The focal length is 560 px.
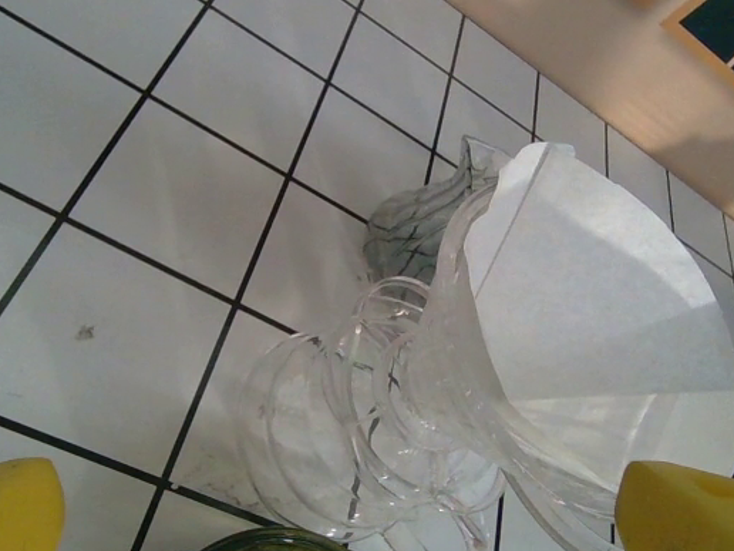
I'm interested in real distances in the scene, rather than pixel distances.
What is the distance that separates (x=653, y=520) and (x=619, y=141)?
616 millimetres

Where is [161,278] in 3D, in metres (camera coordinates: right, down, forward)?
(-0.109, 0.001, 0.291)

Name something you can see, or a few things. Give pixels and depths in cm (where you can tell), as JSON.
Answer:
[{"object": "white coffee filter", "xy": [591, 308], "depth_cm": 19.6}, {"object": "clear dripper", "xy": [349, 436]}]

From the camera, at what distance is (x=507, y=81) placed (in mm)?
554

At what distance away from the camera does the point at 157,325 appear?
0.280 m

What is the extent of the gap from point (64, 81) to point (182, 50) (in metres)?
0.083

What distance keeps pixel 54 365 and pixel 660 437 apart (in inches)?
9.57

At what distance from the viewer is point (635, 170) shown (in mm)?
622

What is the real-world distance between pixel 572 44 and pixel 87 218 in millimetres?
495

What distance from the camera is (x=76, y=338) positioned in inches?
10.10

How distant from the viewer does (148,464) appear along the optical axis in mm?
252

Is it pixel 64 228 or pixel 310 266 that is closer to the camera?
pixel 64 228

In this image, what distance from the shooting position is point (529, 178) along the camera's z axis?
0.593ft

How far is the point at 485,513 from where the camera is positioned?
341 millimetres

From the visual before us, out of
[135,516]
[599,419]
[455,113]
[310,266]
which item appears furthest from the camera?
[455,113]

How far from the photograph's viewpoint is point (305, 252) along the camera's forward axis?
34.7cm

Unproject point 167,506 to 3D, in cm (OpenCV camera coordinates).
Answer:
(-9.1, 10.5, 24.9)

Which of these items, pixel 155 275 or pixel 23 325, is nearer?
pixel 23 325
